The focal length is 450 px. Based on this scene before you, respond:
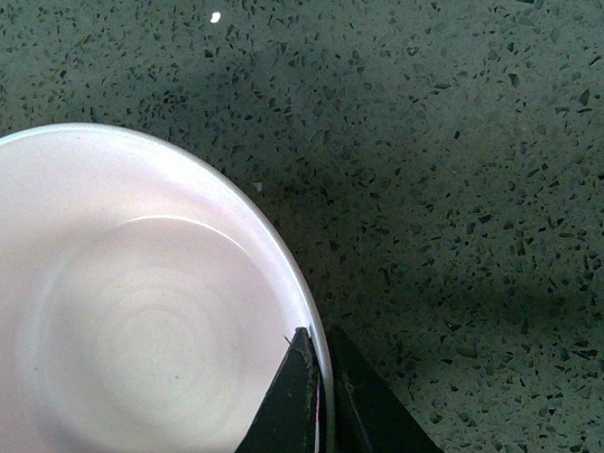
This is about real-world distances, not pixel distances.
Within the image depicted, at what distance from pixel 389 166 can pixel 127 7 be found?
0.103 m

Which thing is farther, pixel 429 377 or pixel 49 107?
pixel 49 107

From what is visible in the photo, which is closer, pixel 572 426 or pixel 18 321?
pixel 572 426

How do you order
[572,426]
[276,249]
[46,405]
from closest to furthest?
[276,249] → [572,426] → [46,405]

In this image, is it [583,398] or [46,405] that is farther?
[46,405]

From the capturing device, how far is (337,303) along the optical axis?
12.4cm

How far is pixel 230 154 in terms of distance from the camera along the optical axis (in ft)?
0.440

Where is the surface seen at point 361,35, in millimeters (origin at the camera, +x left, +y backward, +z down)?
(-17, -131, -55)

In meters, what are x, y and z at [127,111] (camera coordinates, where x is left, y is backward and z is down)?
(0.056, -0.142, -0.037)

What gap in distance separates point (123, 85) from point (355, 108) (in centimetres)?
7.6

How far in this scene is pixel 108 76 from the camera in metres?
0.145

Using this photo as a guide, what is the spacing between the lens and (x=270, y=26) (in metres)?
0.137

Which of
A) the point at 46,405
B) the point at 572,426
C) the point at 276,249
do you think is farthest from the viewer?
the point at 46,405

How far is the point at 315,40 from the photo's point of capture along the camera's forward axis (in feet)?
0.438

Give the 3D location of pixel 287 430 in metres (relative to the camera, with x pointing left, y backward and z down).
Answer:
(0.002, -0.067, 0.031)

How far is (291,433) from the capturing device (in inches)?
2.63

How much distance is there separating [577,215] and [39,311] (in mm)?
157

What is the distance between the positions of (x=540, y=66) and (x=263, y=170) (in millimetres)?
79

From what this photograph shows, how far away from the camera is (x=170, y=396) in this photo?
129 mm

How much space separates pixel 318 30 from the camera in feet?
0.439

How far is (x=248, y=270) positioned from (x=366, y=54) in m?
0.071

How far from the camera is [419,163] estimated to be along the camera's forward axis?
0.406 ft

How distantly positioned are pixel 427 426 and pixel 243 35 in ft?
0.409
